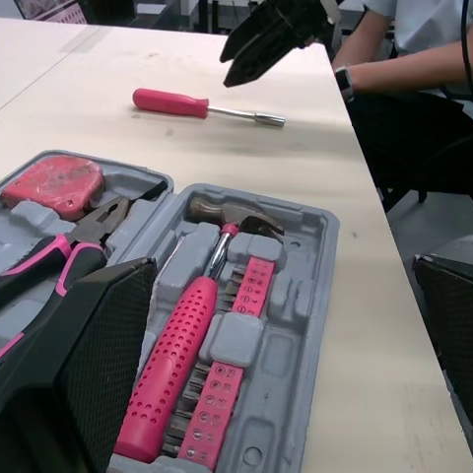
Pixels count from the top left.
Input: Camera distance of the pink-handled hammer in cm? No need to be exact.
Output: about 20 cm
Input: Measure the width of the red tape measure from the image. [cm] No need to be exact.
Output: about 6 cm
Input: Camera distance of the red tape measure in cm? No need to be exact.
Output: about 28 cm
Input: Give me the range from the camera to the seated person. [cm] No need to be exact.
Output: about 81 cm
